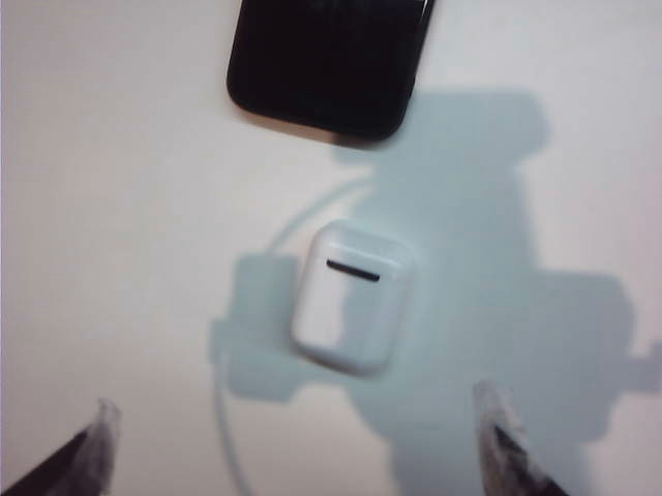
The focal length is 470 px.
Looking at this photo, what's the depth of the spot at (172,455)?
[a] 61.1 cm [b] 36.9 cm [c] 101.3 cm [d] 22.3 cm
d
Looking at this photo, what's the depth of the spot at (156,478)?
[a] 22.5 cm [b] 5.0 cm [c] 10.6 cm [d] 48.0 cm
a
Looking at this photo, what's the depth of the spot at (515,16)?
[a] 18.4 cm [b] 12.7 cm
a
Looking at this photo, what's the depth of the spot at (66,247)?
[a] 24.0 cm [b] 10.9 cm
a
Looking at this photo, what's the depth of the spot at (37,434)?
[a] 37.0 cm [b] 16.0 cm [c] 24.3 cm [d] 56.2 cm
c
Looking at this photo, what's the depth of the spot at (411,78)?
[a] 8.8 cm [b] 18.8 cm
b
